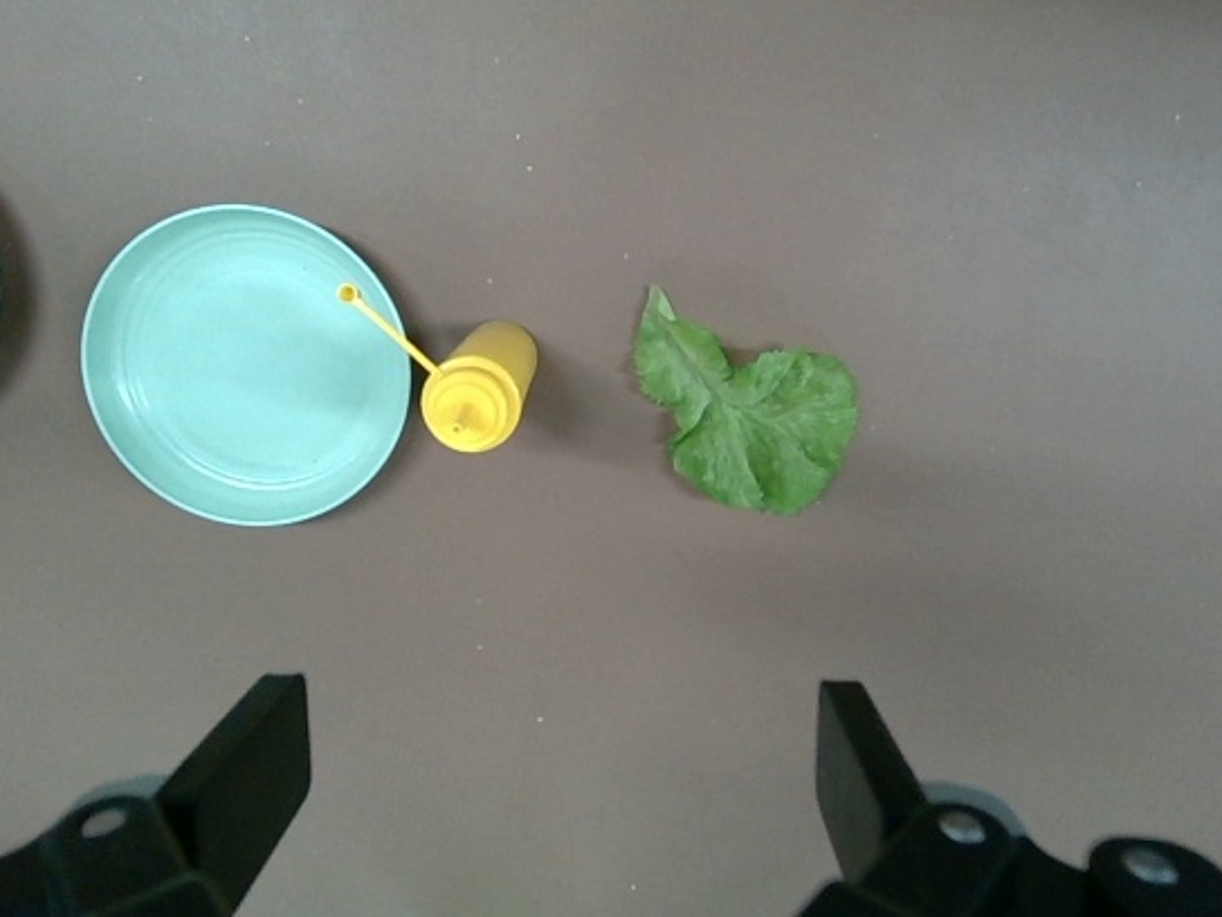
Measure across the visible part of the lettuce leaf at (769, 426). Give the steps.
Physical span ~ 14.3 cm
Edges: (639, 375), (843, 455)
Span in pixels = sqrt((843 - 639)**2 + (455 - 375)**2) = 219 px
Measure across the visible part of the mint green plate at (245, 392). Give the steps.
Physical span ~ 19.9 cm
Edges: (245, 205), (245, 524)
Span in pixels = 524 - 205 = 319 px
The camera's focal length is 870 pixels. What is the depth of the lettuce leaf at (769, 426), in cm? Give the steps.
Depth = focal length * physical span / span in pixels = 870 * 14.3 / 219 = 56.8 cm
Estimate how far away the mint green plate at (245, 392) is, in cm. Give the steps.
Depth = focal length * physical span / span in pixels = 870 * 19.9 / 319 = 54.3 cm
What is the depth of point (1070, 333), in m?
0.564
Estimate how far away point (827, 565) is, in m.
0.589
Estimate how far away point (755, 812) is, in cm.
62.3
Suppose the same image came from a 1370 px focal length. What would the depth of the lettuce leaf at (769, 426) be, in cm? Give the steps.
Depth = focal length * physical span / span in pixels = 1370 * 14.3 / 219 = 89.5 cm
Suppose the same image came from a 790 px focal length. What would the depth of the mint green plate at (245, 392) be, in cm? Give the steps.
Depth = focal length * physical span / span in pixels = 790 * 19.9 / 319 = 49.3 cm
